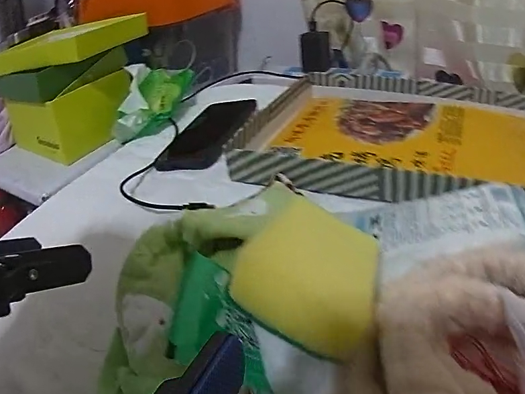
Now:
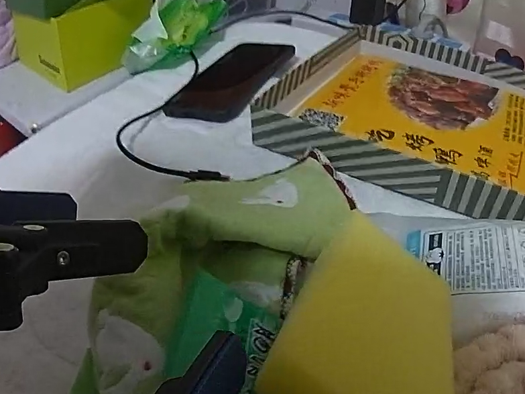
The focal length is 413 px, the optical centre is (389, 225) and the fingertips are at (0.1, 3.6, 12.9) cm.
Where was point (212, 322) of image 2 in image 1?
[207, 288]
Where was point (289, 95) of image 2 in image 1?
[254, 137]
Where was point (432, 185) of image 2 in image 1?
[374, 184]
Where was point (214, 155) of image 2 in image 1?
[201, 192]
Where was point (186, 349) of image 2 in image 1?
[187, 309]
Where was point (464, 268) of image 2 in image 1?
[397, 234]
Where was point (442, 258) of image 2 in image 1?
[381, 231]
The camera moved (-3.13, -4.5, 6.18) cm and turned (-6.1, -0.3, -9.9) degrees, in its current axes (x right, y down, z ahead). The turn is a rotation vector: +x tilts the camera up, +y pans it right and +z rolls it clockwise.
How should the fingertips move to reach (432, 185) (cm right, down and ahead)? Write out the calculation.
In image 1: (374, 184)
Lens distortion: small
Corrected for the turn = (374, 184) rotated by (6.1, 0.3, 9.9) degrees = (387, 137)
Disparity in y = 137 − 185 = -48 px
Pixels from centre = 137 − 225 = -88 px
Depth = (focal length × move down − pixels from centre × move ahead) ÷ disparity = (413 × (-4.5) − (-88) × 6.18) ÷ (-48) = (-1858.5 − (-543.84)) ÷ (-48) = -1314.66 ÷ (-48) = 27.4 cm
Right of the camera = (x − centre x) × depth ÷ focal length = (432 − 389) × 27.4 ÷ 413 = 2.9 cm
Down from the camera = (y − centre y) × depth ÷ focal length = (185 − 225) × 27.4 ÷ 413 = -2.7 cm
Offset = (right, down, depth) − fingertips = (2.9, -2.7, 27.4) − (0.1, 3.6, 12.9) = (2.8, -6.3, 14.5) cm
Between the fingers? no
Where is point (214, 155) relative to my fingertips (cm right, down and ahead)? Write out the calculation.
In image 1: (201, 192)
Lens distortion: noticeable, but triangulation still works here
Corrected for the turn = (201, 192) rotated by (6.1, 0.3, 9.9) degrees = (213, 115)
Disparity in y = 115 − 155 = -40 px
Pixels from centre = 115 − 225 = -110 px
Depth = (focal length × move down − pixels from centre × move ahead) ÷ disparity = (413 × (-4.5) − (-110) × 6.18) ÷ (-40) = (-1858.5 − (-679.8)) ÷ (-40) = -1178.7 ÷ (-40) = 29.5 cm
Right of the camera ≈ -13.5 cm
Down from the camera ≈ -5.4 cm
Offset = (right, down, depth) − fingertips = (-13.5, -5.4, 29.5) − (0.1, 3.6, 12.9) = (-13.6, -9.0, 16.6) cm
Between the fingers? no
